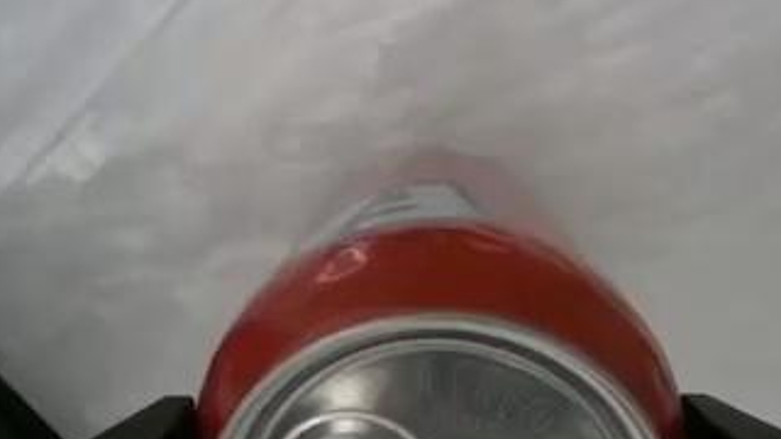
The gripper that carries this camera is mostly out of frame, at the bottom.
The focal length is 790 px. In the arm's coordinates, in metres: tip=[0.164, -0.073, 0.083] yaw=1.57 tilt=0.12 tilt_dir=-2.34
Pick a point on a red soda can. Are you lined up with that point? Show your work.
Red soda can: at (440, 296)
Going straight down, the gripper lands at: (419, 428)
Offset right in the image ≈ 0.002 m
Offset up in the image ≈ 0.025 m
Image right, in the arm's axes = (cos(yaw), sin(yaw)) = (cos(1.57), sin(1.57)) = (0.001, 1.000)
Image up, in the arm's axes = (-sin(yaw), cos(yaw)) = (-1.000, 0.001)
Move = offset right * image right + offset up * image up = 0.002 * (0.001, 1.000) + 0.025 * (-1.000, 0.001) = (-0.025, 0.002) m
Goal = tip + move = (0.164, -0.073) + (-0.025, 0.002) = (0.139, -0.071) m
Length of the move = sqrt((-0.025)^2 + 0.002^2) = 0.025 m
Lined up (within 0.02 m)? 0.025 >= 0.02, so no
